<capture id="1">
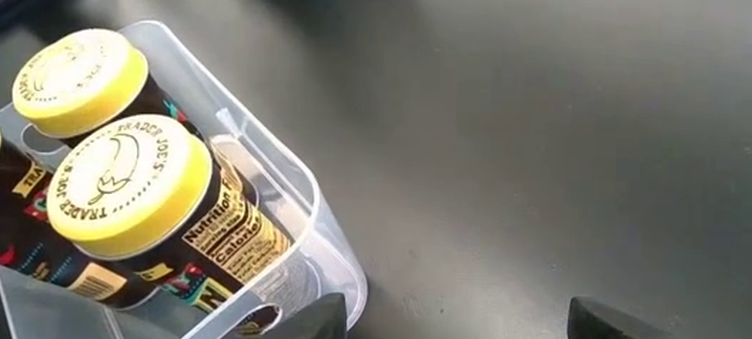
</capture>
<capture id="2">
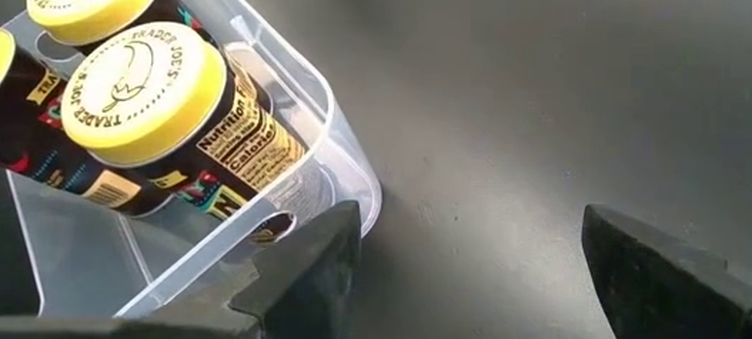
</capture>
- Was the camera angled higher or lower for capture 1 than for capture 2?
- higher
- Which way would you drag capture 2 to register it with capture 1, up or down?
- down
